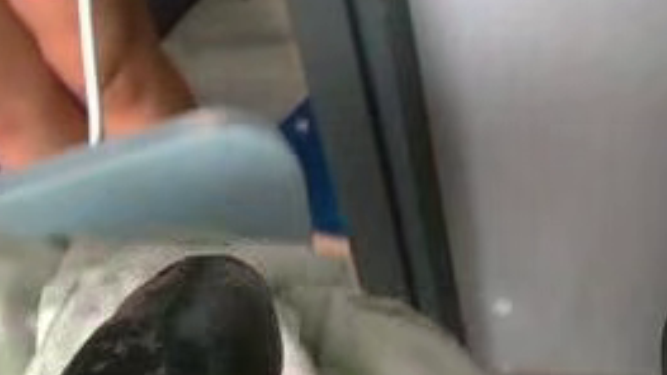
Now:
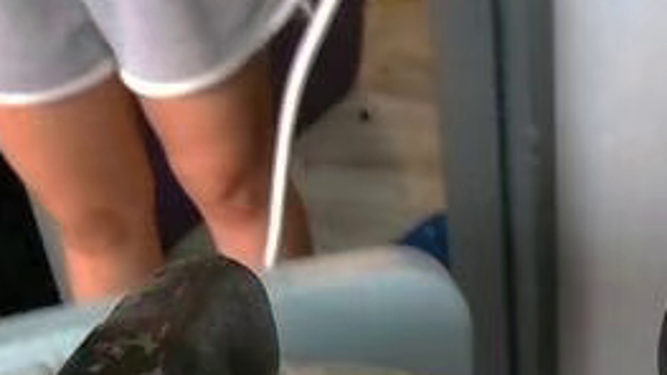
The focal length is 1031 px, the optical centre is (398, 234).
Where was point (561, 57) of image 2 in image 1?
out of view
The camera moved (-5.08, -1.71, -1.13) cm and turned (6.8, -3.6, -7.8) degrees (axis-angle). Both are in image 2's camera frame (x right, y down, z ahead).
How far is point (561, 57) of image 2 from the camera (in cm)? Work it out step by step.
In image 1: out of view, so can't triangulate
Estimated depth ≈ 81.0 cm
